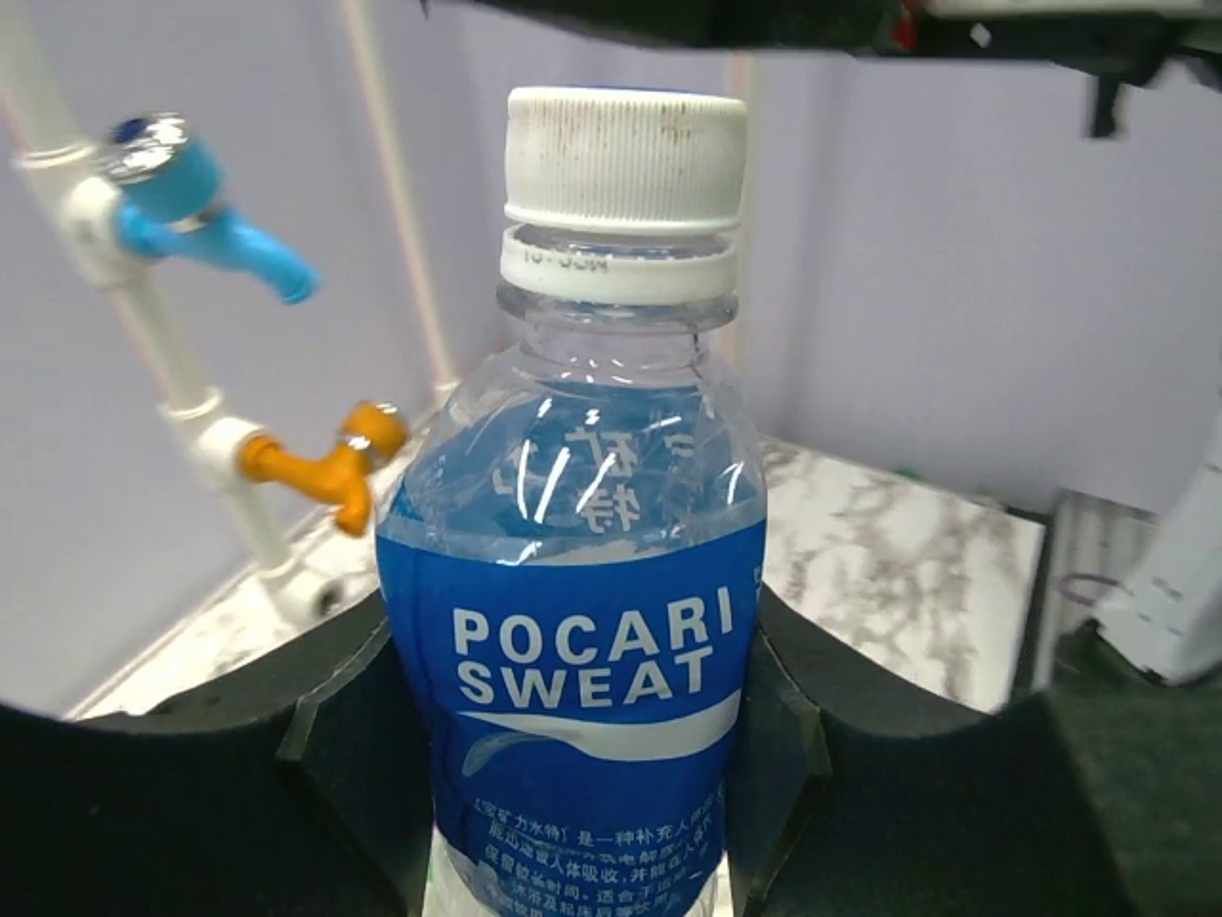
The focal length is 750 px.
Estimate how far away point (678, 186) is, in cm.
8.3
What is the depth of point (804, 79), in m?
0.70
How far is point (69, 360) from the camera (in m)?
0.58
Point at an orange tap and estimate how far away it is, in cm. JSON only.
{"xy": [371, 434], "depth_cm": 44.8}
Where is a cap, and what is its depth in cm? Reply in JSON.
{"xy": [600, 161], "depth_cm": 8.1}
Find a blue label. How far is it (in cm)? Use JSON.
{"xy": [579, 688], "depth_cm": 9.2}
